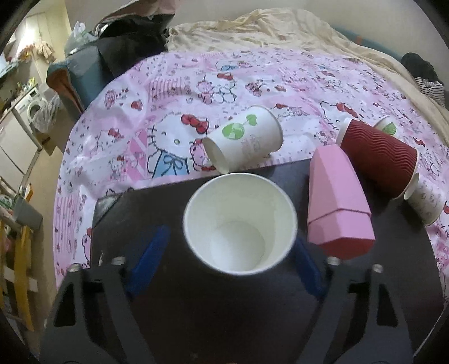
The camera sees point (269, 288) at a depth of 0.134 metres.
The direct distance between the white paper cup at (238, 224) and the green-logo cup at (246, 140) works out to 0.090 metres.
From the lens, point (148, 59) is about 0.374 metres away.
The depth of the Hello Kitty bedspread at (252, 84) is 0.358 metres.
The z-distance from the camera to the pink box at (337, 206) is 0.117 metres.
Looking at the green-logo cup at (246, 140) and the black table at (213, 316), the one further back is the green-logo cup.
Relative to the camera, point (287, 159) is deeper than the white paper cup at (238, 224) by 0.087 metres.
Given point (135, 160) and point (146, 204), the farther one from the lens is point (135, 160).
